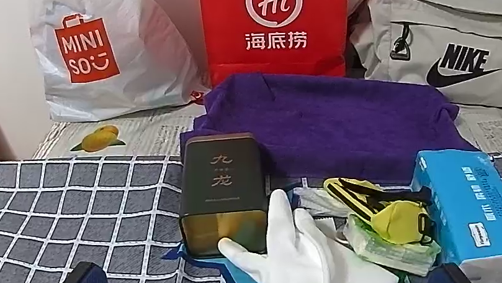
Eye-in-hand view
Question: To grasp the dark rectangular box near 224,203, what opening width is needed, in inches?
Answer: 3.0in

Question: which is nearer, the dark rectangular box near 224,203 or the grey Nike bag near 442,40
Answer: the dark rectangular box

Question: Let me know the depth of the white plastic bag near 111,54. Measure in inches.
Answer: 19.2in

